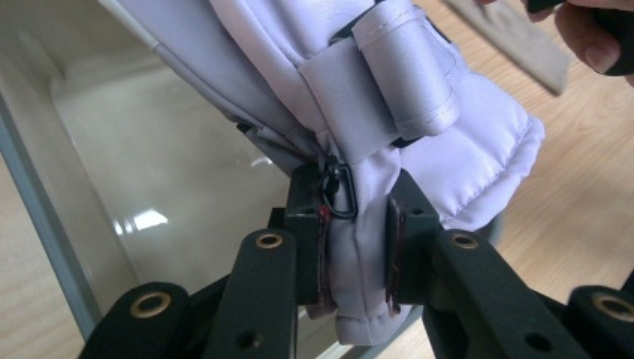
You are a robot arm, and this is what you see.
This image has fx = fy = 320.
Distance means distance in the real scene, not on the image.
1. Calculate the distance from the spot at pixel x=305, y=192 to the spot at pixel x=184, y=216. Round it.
15 centimeters
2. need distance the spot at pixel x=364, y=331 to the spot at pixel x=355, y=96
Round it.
6 centimeters
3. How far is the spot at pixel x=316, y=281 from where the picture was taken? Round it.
8 centimeters
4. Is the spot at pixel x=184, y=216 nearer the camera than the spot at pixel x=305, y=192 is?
no
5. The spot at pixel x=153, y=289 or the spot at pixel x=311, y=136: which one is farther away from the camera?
the spot at pixel x=311, y=136
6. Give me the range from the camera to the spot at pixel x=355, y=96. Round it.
8 centimeters
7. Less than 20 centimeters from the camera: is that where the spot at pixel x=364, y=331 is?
yes
